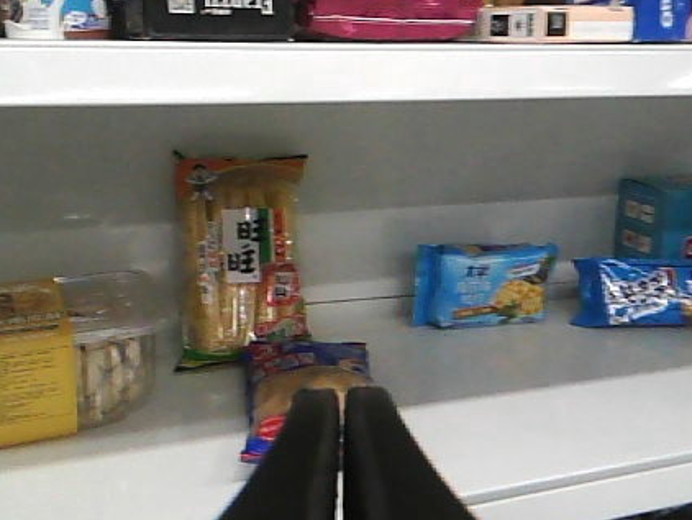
The distance between the lens and the spot at <213, 437> is 63 cm.
The range from the camera to the spot at <471, 279> is 84 cm.
The distance between the lens and the spot at <153, 240> is 81 cm.
The spot at <592, 2> lies at roughly 60 cm from the camera.
In camera coordinates, the spot at <410, 7> has a depth of 54 cm.
